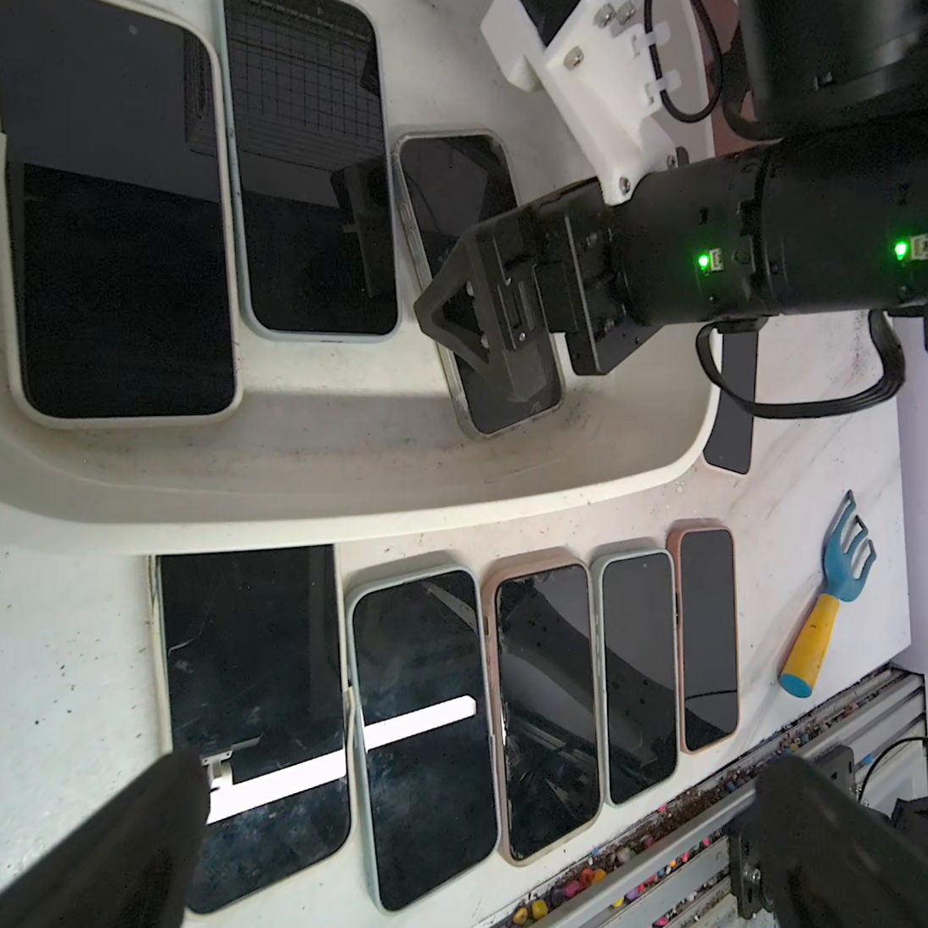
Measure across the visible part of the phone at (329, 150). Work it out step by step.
Actual size: about 7.4 cm
Endpoints: (231, 157), (386, 146)
Apparent size = sqrt((386 - 231)^2 + (157 - 146)^2) = 155 px
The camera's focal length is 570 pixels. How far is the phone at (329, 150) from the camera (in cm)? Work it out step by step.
Distance = focal length * actual size / apparent size = 570 * 7.4 / 155 = 27.2 cm
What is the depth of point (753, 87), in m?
0.173
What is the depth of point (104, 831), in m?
0.072
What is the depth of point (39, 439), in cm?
20.5
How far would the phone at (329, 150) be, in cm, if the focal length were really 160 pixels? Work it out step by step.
Distance = focal length * actual size / apparent size = 160 * 7.4 / 155 = 7.6 cm
